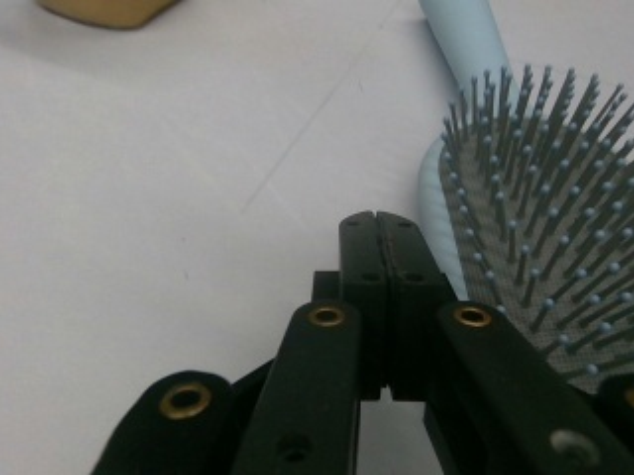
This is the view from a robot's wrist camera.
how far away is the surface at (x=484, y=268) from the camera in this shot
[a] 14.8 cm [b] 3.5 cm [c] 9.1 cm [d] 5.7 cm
[c] 9.1 cm
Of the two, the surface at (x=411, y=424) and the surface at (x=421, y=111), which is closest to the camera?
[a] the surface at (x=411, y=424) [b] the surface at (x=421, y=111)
[a] the surface at (x=411, y=424)
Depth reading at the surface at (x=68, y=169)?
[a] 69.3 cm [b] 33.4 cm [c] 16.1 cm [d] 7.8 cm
[c] 16.1 cm
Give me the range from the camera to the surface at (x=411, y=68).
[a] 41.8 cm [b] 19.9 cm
[b] 19.9 cm
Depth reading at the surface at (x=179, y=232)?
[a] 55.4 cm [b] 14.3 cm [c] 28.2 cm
[b] 14.3 cm
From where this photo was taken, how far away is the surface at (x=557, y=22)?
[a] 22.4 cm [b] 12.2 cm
[a] 22.4 cm
